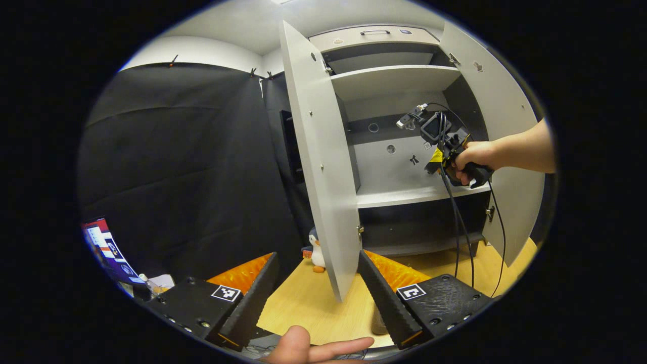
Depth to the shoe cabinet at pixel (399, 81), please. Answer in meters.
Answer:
0.411 meters
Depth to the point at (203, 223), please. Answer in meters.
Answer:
0.544 meters
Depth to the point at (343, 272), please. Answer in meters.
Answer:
0.291 meters
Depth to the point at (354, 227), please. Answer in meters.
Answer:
0.388 meters
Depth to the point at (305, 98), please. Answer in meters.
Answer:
0.215 meters
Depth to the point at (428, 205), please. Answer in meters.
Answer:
0.587 meters
